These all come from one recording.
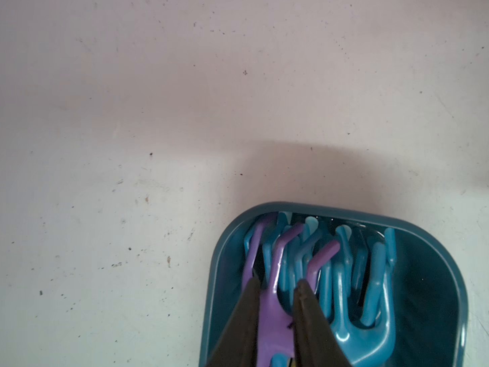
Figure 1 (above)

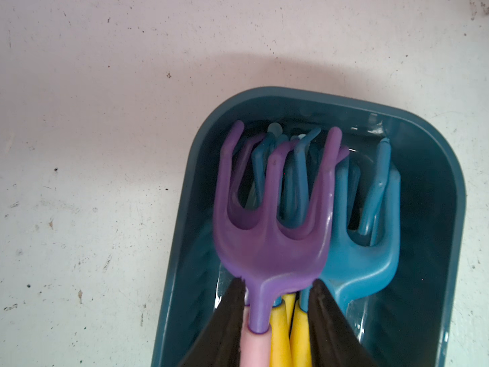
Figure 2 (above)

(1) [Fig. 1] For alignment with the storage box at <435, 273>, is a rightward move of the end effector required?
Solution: Yes.
